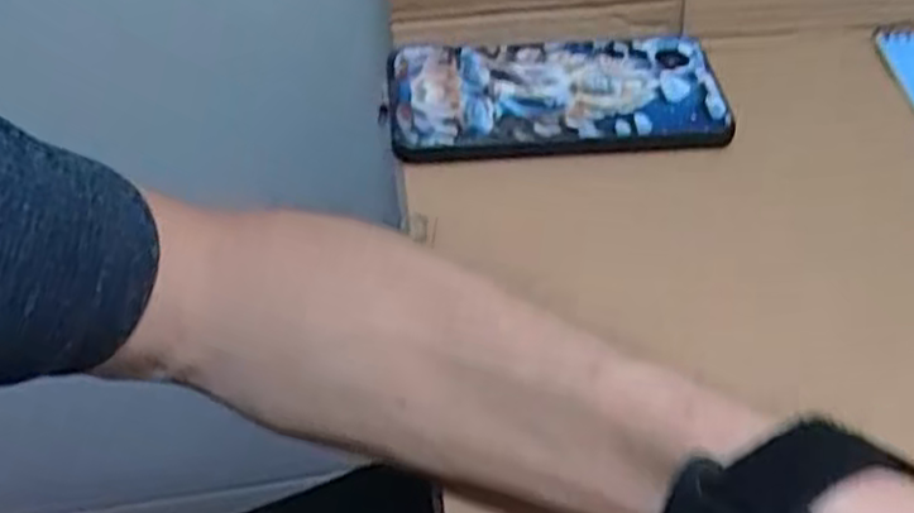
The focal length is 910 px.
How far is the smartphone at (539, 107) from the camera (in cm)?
44.5
